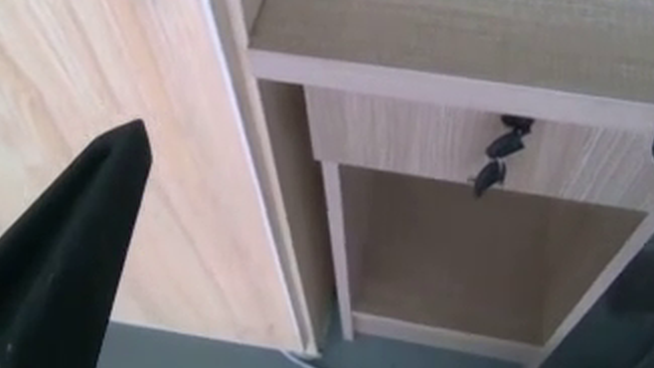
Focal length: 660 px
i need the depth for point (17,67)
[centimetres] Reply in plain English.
The camera is 42.7 cm from point (17,67).
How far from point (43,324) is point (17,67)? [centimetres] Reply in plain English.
Roughly 39.1 cm in a straight line.
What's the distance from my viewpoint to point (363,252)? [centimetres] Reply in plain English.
Depth: 92.1 cm.
